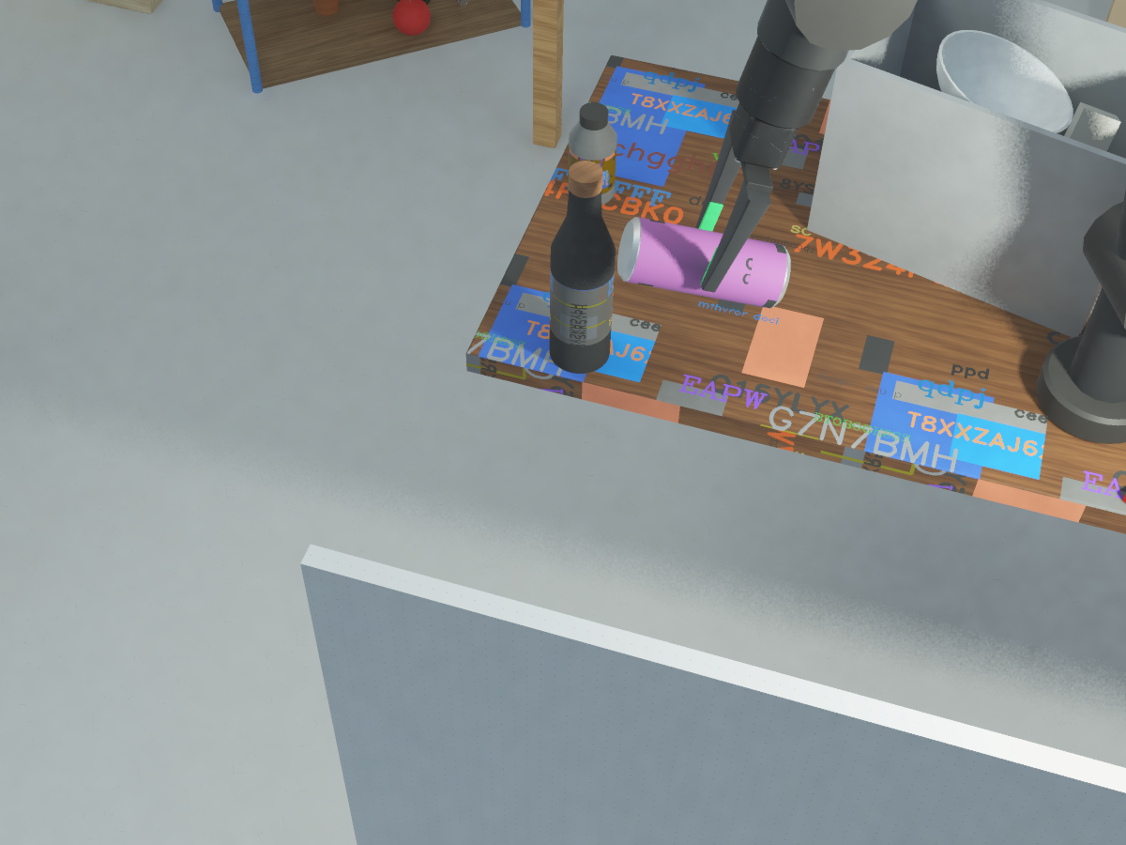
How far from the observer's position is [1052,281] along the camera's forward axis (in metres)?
1.509

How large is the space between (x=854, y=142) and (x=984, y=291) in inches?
8.08

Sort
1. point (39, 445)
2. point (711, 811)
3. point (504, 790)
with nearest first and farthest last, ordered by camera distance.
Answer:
1. point (711, 811)
2. point (504, 790)
3. point (39, 445)

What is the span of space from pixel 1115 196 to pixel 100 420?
175.0 centimetres

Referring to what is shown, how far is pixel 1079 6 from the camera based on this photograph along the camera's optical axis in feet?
11.119

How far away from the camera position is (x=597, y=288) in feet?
4.646

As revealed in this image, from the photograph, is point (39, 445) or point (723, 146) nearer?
point (723, 146)

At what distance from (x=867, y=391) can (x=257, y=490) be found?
128.1cm

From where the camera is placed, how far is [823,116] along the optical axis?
1762 millimetres

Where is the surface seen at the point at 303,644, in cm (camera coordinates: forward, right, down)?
(230.3, -39.0, 33.3)

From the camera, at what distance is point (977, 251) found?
1.535m

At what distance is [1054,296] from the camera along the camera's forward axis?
1.520 metres

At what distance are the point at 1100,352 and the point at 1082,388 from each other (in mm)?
52

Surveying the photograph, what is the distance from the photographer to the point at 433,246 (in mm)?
2864

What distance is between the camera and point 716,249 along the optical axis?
47.57 inches

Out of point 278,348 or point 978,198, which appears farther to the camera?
point 278,348

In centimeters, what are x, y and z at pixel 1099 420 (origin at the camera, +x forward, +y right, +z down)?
(142.9, 50.0, -0.2)
